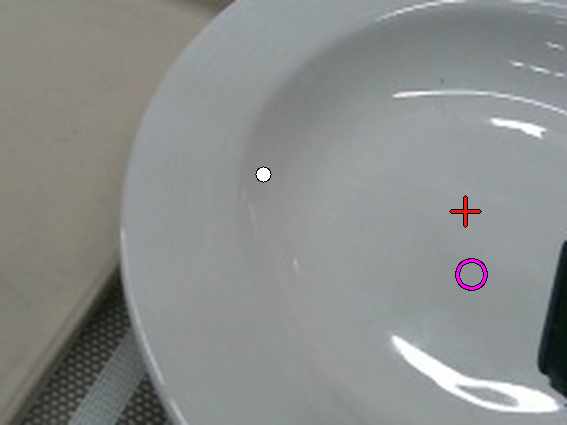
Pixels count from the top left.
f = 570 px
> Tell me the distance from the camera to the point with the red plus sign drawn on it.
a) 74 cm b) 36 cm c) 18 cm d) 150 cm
c) 18 cm
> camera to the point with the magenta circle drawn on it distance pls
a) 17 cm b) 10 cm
a) 17 cm
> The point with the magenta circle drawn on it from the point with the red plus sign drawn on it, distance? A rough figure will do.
2 cm
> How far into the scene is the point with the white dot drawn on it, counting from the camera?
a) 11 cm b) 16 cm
b) 16 cm
